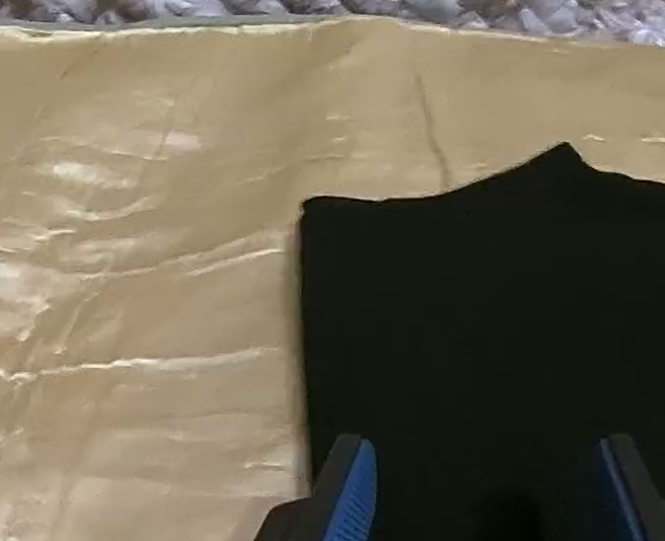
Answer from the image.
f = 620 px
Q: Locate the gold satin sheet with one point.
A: (15, 301)
